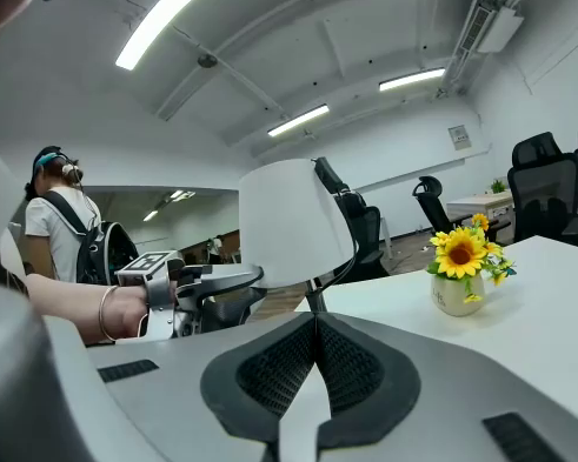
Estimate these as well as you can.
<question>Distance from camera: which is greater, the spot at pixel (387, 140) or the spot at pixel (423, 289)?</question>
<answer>the spot at pixel (387, 140)</answer>
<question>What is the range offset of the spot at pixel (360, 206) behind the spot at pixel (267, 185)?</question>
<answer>roughly 3.4 feet</answer>
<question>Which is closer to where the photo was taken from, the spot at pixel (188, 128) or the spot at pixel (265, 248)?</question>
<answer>the spot at pixel (265, 248)</answer>
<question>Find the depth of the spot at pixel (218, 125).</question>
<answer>roughly 11.0 feet</answer>
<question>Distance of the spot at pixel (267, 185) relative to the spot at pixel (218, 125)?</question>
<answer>roughly 13.2 feet</answer>
